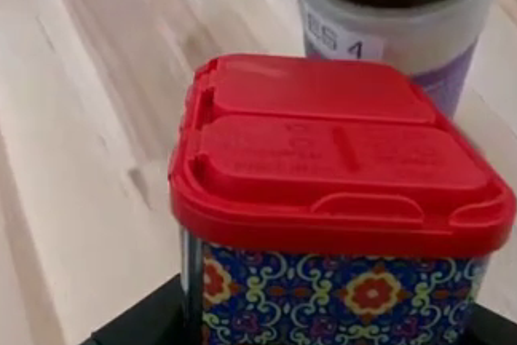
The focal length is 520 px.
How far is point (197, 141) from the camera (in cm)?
7.5
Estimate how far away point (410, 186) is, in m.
0.067
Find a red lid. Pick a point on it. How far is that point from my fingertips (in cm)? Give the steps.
Where the fingertips would meet: pixel (308, 298), depth ≈ 10.9 cm
Red lid: pixel (326, 166), depth ≈ 6.9 cm
Ahead = object depth - fingertip depth = 6.9 - 10.9 = -4.0 cm
Right of the fingertips ≈ -0.2 cm
Down from the fingertips ≈ -2.4 cm
Straight-line distance = √(ahead² + right² + down²) = √((-4.0)² + (-0.2)² + (-2.4)²) = 4.7 cm
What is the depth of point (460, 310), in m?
0.071
